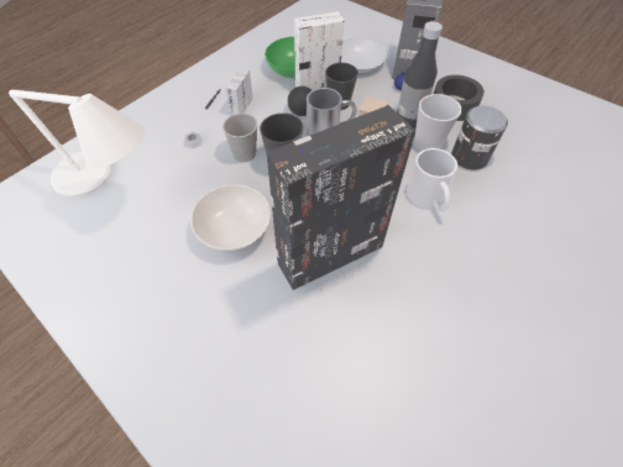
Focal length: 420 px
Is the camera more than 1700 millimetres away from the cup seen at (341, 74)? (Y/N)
N
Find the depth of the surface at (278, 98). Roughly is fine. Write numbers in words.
nine hundred ninety-six millimetres
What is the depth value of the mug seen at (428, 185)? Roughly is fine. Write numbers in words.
seven hundred seventy millimetres
